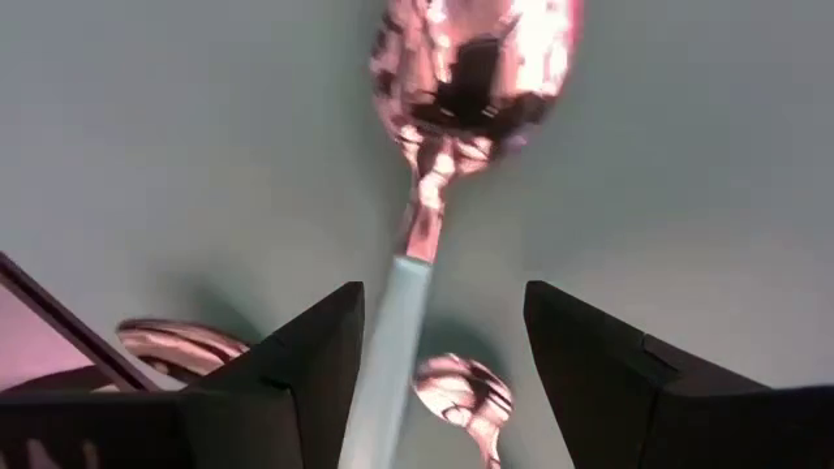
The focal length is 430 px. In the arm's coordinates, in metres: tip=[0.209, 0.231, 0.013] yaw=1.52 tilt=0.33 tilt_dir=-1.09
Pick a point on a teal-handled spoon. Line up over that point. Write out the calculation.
Teal-handled spoon: pixel (417, 223)
Spot straight below the gripper: (466, 270)
Error right in the image ≈ -0.013 m
Error up in the image ≈ 0.017 m
Image right, in the arm's axes = (cos(yaw), sin(yaw)) = (cos(1.52), sin(1.52)) = (0.051, 0.999)
Image up, in the arm's axes = (-sin(yaw), cos(yaw)) = (-0.999, 0.051)
Move = error right × image right + error up × image up = -0.013 × (0.051, 0.999) + 0.017 × (-0.999, 0.051) = (-0.018, -0.012) m
New position = tip + move = (0.209, 0.231) + (-0.018, -0.012) = (0.191, 0.219) m
Length of the move = √((-0.018)² + (-0.012)²) = 0.022 m
Lined up to begin with (within 0.02 m)? 0.022 ≥ 0.02, so no
